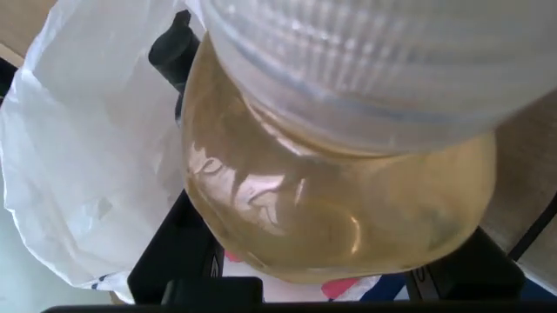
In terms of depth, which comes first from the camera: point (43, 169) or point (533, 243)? Point (533, 243).
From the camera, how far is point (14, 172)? 8.0 in.
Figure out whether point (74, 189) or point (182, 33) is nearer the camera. Point (182, 33).
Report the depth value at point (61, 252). 7.8 in.
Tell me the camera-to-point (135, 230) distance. 9.0 in.
